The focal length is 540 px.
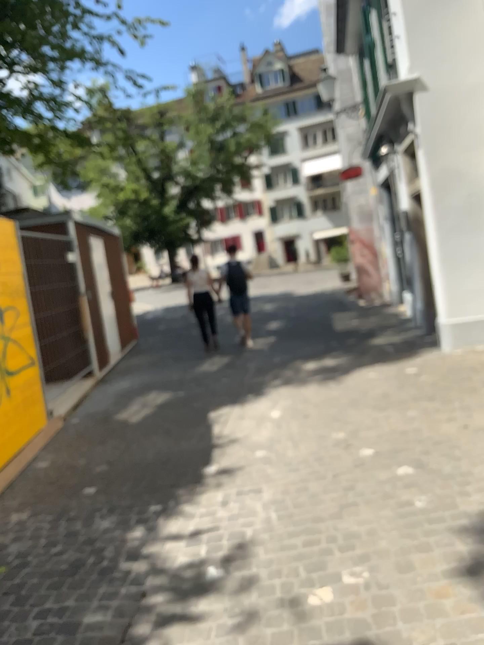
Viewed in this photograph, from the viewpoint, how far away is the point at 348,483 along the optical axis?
10.5 ft

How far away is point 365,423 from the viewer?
165 inches

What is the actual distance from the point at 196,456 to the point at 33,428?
5.52 feet

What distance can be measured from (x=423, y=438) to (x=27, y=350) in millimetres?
3495

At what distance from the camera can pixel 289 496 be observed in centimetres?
324

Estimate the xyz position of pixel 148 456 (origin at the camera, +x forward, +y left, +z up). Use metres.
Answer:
(4.46, 0.77, -1.11)

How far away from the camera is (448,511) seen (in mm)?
2656

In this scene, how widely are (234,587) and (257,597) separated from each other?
15 centimetres

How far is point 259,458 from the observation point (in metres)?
3.99

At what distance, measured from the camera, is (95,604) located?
254 centimetres

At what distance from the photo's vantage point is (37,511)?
3.62 meters

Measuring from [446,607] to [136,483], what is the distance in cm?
242

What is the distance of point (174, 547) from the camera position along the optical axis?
2.92 m

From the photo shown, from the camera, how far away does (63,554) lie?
303cm

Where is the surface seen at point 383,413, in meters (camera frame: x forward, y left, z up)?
(4.33, -1.12, -0.74)

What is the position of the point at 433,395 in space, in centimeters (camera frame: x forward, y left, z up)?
(449, -157, -62)
